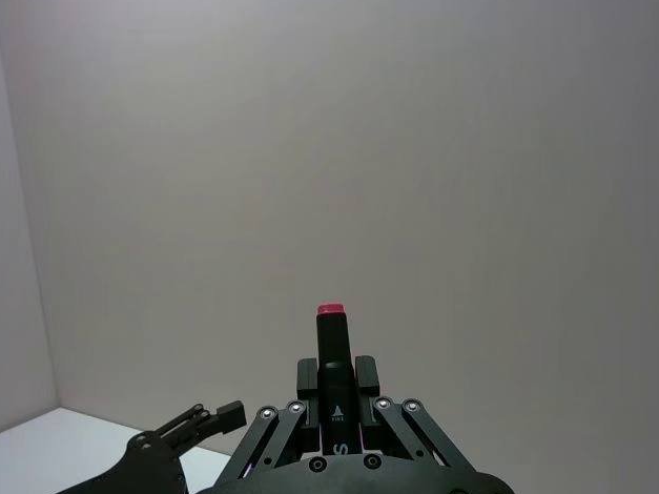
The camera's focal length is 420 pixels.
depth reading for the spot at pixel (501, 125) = 13.4 in
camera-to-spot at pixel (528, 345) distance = 14.0 in
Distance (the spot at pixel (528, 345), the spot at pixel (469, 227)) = 4.4 in
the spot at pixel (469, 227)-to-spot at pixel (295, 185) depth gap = 3.2 in
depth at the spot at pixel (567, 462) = 13.9 in
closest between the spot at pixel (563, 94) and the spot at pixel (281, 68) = the spot at pixel (563, 94)
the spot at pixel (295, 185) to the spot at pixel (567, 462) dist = 14.2 in
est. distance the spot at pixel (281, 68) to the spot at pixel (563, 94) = 10.5 in
